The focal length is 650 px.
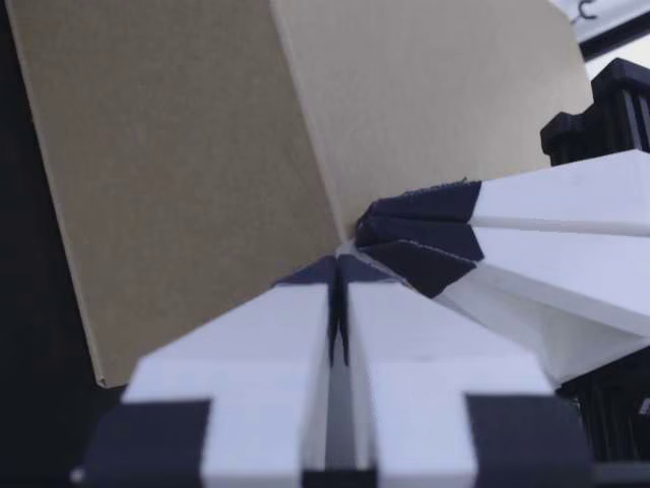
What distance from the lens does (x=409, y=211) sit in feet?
0.455

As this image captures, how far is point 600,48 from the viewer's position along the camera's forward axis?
2.104ft
